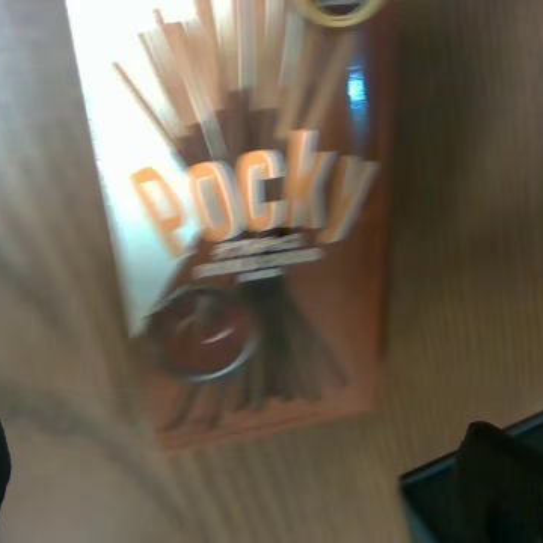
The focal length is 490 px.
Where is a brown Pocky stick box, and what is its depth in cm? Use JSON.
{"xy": [236, 85], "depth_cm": 11.7}
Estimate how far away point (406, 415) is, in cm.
20.7
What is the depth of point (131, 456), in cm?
18.2
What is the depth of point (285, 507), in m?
0.21
